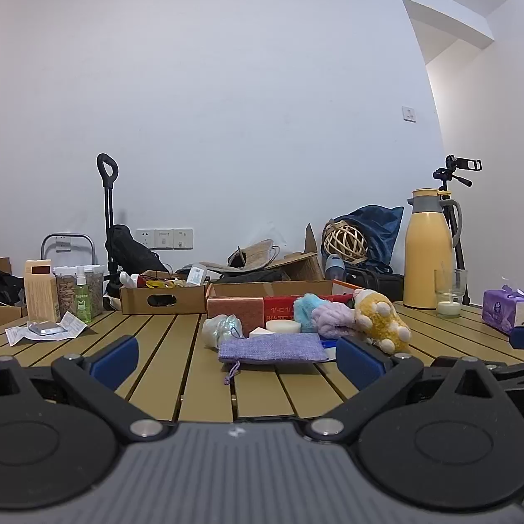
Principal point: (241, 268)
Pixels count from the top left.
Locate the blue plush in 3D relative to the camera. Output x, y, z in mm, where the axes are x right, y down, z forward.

(112, 70, 507)

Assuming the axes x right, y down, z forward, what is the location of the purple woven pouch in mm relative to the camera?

(52, 106, 376)

